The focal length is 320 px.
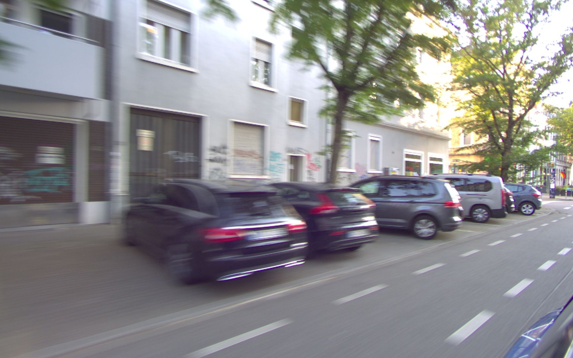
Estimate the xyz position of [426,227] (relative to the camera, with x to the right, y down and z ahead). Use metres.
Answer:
(3.74, 1.25, 8.53)

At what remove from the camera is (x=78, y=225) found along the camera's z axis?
330 inches

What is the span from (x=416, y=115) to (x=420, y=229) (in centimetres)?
1447

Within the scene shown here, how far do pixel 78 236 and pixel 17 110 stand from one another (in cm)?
345

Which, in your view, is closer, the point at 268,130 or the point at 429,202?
the point at 429,202

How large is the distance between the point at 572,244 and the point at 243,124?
10348 millimetres

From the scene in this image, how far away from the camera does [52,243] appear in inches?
256

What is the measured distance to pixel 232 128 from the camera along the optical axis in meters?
11.9

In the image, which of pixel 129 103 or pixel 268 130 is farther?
pixel 268 130

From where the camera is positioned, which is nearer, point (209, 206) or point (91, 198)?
point (209, 206)

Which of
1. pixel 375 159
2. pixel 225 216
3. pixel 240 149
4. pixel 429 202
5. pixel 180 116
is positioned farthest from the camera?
pixel 375 159

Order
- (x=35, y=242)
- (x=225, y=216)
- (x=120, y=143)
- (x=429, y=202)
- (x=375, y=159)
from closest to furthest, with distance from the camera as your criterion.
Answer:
(x=225, y=216) < (x=35, y=242) < (x=429, y=202) < (x=120, y=143) < (x=375, y=159)

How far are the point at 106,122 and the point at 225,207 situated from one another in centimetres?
677

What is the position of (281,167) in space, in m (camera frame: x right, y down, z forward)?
(-0.22, -0.48, 13.35)

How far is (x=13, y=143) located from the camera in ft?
24.9

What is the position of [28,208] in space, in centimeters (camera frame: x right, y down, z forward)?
(-655, 71, 784)

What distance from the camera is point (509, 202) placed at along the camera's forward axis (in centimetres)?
1387

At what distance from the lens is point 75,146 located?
847 centimetres

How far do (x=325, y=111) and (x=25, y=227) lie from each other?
9046 mm

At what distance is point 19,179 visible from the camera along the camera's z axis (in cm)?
765

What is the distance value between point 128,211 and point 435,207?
743 cm

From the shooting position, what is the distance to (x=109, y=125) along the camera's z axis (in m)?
8.94

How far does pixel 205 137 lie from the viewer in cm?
1101
